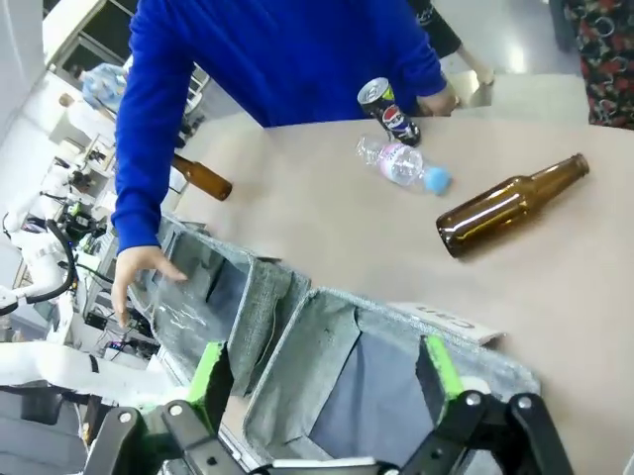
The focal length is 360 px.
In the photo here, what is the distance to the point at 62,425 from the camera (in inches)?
116.97

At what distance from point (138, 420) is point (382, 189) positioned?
494mm

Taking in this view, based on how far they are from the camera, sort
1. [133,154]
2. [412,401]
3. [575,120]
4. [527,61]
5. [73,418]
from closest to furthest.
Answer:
[412,401], [133,154], [575,120], [527,61], [73,418]

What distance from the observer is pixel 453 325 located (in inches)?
12.92

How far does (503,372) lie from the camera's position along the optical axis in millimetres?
259

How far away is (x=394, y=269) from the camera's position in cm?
46.2

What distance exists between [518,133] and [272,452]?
52.3 centimetres

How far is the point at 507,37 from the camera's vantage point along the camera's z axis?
1630mm

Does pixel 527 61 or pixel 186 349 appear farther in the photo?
pixel 527 61

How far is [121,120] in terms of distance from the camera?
2.006 ft

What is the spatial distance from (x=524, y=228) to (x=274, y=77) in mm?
578

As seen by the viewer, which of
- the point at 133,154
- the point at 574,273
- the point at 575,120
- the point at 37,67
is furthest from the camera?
the point at 37,67

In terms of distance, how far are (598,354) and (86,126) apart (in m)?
4.842

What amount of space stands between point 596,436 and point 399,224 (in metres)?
0.368

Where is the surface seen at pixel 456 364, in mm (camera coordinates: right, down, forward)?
(147, 127, 343)

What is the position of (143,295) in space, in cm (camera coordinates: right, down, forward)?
(-44.8, 13.0, 84.0)

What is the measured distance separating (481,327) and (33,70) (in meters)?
5.842

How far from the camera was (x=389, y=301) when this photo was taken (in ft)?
1.465

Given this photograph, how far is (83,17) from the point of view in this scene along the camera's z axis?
3.674m

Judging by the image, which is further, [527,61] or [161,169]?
[527,61]

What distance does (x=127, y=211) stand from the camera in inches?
22.24

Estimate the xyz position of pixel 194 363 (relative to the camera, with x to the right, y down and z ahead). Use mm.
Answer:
(-209, 203, 563)

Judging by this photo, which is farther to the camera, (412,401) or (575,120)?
(575,120)
